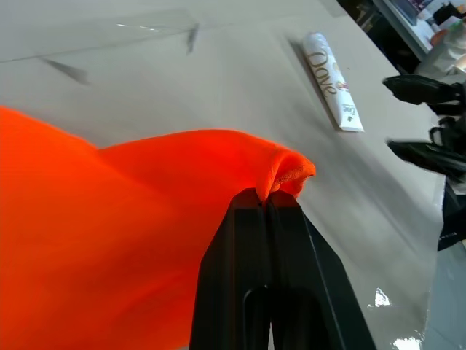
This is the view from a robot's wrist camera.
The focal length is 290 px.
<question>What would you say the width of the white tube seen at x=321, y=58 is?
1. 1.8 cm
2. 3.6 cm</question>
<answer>2</answer>
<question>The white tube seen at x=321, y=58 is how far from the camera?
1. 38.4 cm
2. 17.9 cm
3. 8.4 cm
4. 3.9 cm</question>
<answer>1</answer>
